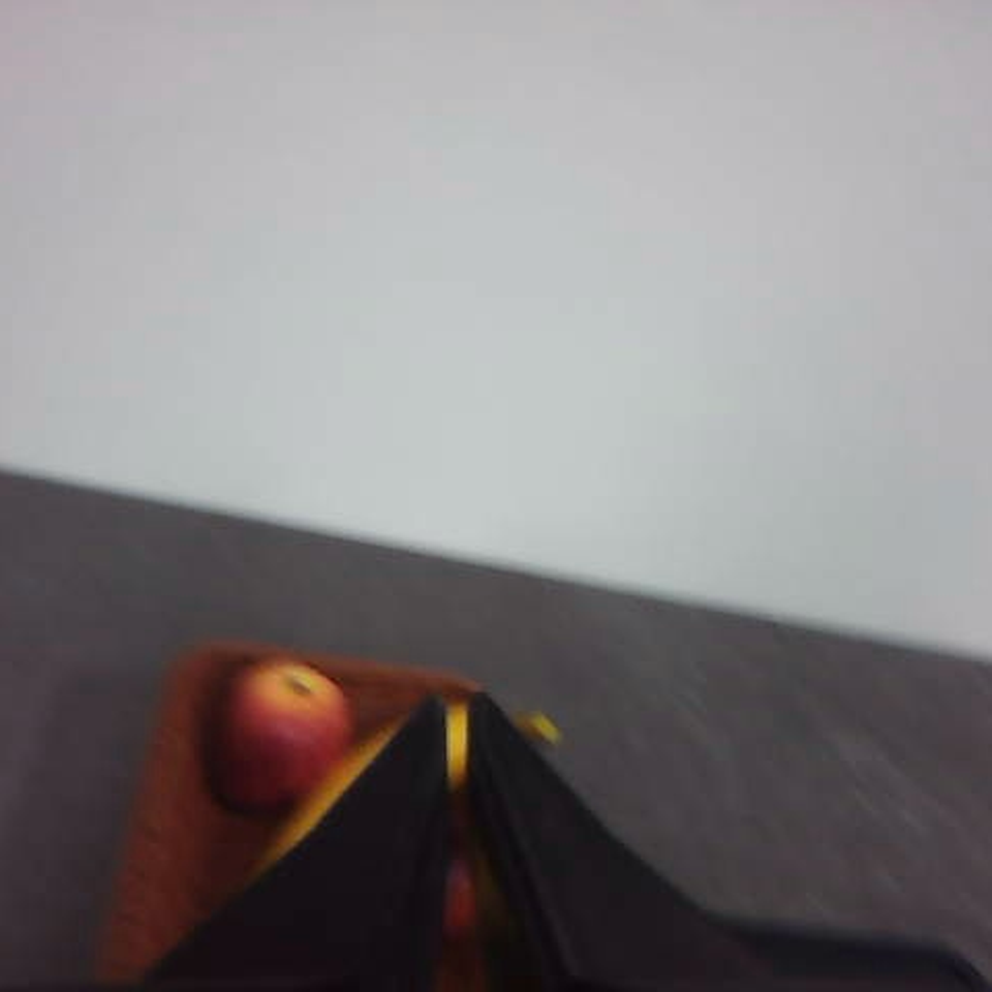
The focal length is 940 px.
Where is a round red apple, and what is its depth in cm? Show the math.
Location: (277, 730)
Edges: (214, 793), (328, 679)
Size in pixels = sqrt((328 - 214)**2 + (793 - 679)**2) = 161 px
Real size ~ 8.2 cm
Distance = focal length * real size / size in pixels = 940 * 8.2 / 161 = 47.9 cm
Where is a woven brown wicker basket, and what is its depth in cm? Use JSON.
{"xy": [162, 825], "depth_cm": 42.2}
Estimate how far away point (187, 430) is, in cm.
76.0
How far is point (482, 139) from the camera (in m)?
0.682
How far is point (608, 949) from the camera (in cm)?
7.0
